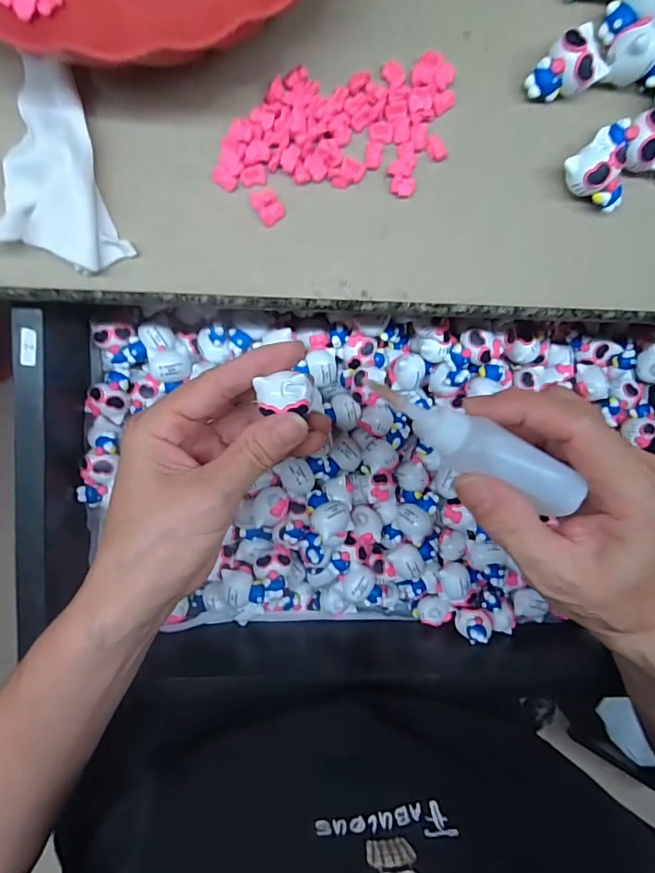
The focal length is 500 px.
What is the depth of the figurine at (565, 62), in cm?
23.7
